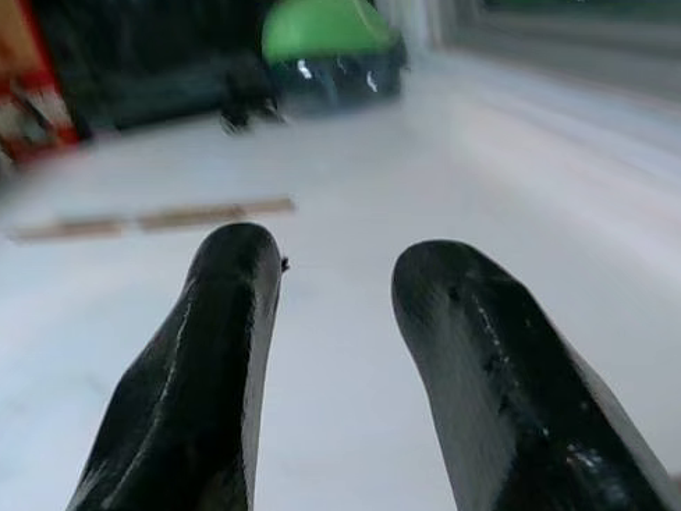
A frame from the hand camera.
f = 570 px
What depth does the camera see the spot at pixel (219, 34) at? (in mm)
It's roughly 823mm from the lens.
How far off is the spot at pixel (217, 355) from whoever took this picture? (in mm)
I'd estimate 64mm.
So how far away from us is the spot at pixel (658, 202) in this picture? (in mm)
291mm from the camera.
What's the camera depth reading for the spot at pixel (204, 6)? (in mm)
Somewhere near 806mm.
Which one's nearer, the spot at pixel (27, 442) or the spot at pixel (50, 152)?
the spot at pixel (27, 442)
From the camera, how far is the spot at pixel (208, 247)? (in mm)
Somewhere near 91mm.
Please estimate how far the spot at pixel (219, 34) lies from the spot at pixel (208, 247). (in mm)
They're about 820mm apart.
